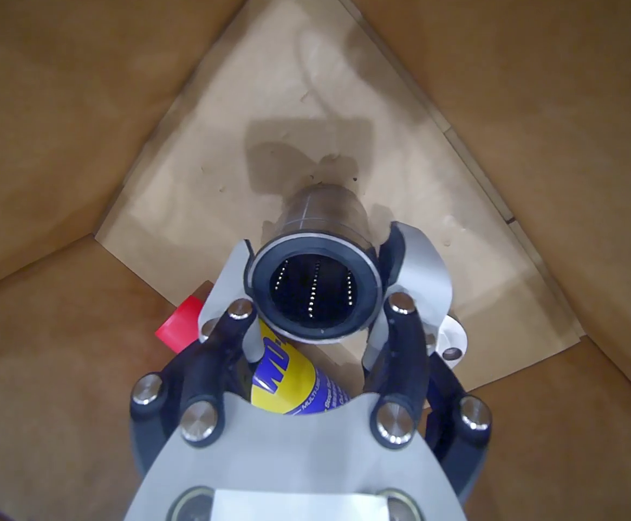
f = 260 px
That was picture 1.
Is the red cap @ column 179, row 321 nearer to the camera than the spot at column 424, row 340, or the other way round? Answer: spot at column 424, row 340
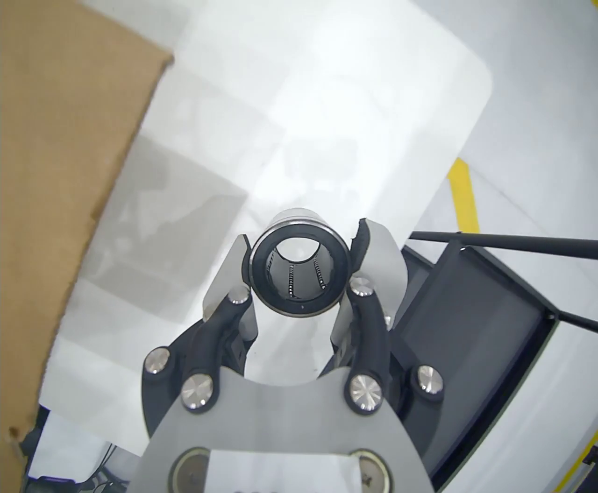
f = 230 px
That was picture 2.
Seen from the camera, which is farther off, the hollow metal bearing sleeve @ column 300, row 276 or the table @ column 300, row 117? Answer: table
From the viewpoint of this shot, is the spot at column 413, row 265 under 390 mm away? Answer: no
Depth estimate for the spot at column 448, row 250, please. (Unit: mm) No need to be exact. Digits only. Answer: 478
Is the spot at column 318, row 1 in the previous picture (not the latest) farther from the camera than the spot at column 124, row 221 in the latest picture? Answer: no
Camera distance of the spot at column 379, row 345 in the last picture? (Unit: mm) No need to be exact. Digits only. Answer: 69
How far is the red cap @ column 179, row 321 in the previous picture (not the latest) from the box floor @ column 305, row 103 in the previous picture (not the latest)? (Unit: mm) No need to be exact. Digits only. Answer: 142
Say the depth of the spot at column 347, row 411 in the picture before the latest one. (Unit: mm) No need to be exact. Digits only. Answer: 63
